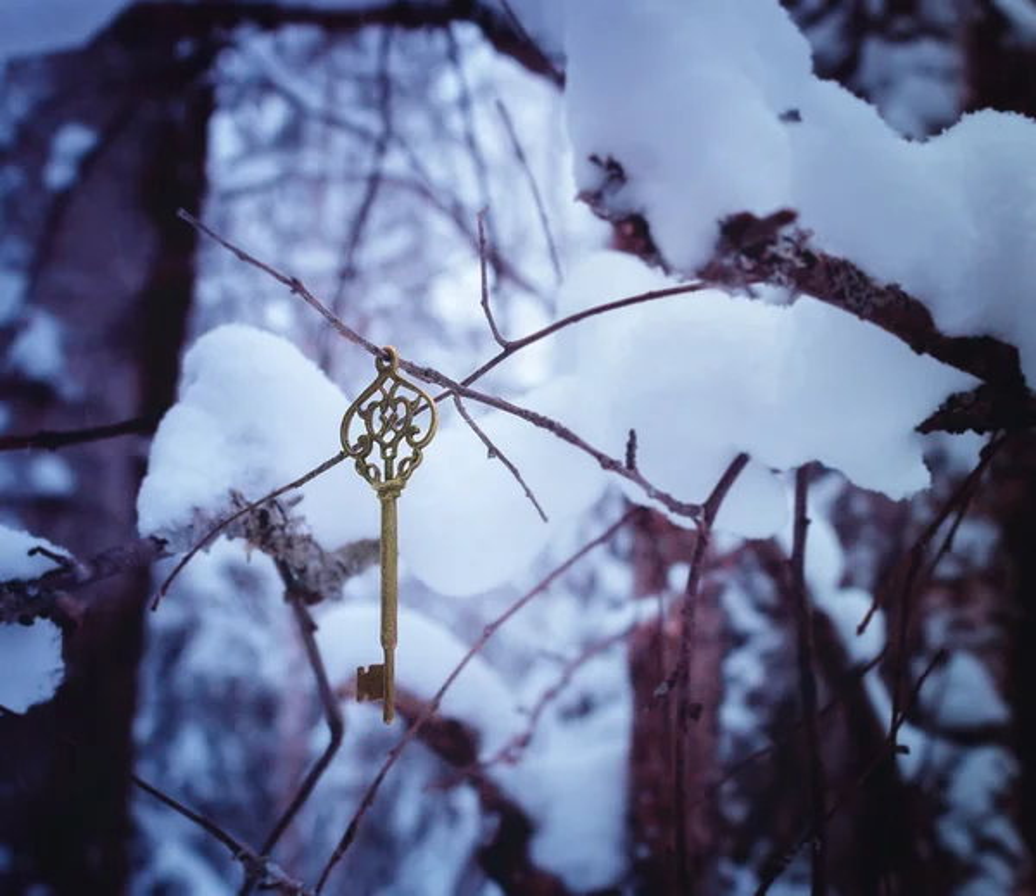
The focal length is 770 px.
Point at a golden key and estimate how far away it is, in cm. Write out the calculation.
Position in the image: (387, 480)
Opposite edges: (384, 719), (391, 346)
Apparent span = √((391 − 384)² + (719 − 346)²) = 373 px
Real span ≈ 8.1 cm
Distance = focal length × real span / apparent span = 770 × 8.1 / 373 = 16.7 cm
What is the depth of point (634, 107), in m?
0.167
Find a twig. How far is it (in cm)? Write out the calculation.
Position in the image: (491, 365)
Opposite edges: (180, 214), (698, 510)
Apparent span = √((698 − 180)² + (510 − 214)²) = 597 px
Real span ≈ 12.6 cm
Distance = focal length × real span / apparent span = 770 × 12.6 / 597 = 16.3 cm
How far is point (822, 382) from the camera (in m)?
0.175
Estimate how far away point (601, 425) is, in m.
0.198
